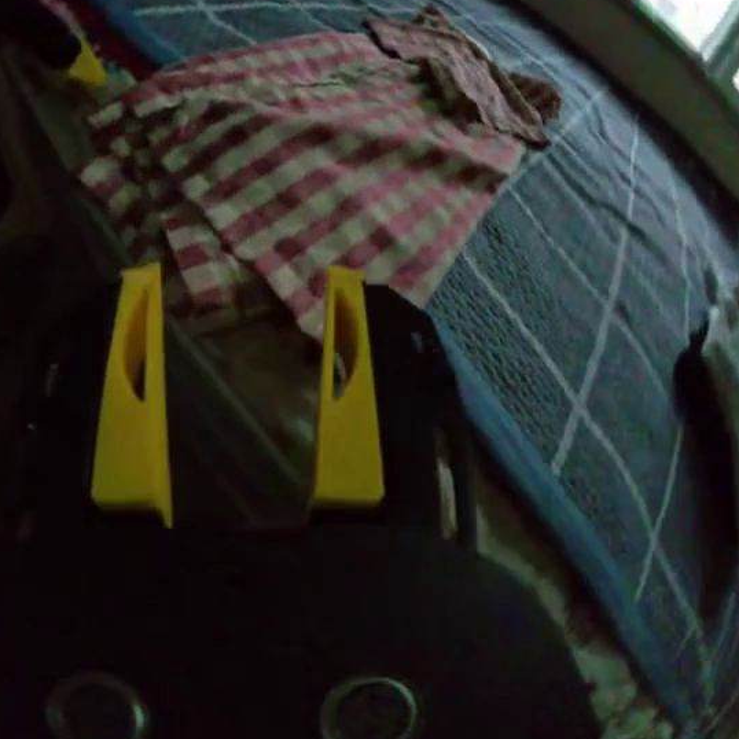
By my estimate, the surface at <397, 117> is 31.3 centimetres from the camera.
Between the surface at <606, 309> and the surface at <99, 236>, the nearer to the camera turns out to be the surface at <99, 236>.
The actual distance between the surface at <99, 236> and the surface at <127, 65> is close to 15.5 centimetres.
Checking the surface at <592, 165> against the surface at <127, 65>, the farther from the camera turns out to be the surface at <592, 165>.
Of the pair the surface at <488, 285> and the surface at <442, 312>, the one farther out is the surface at <488, 285>.
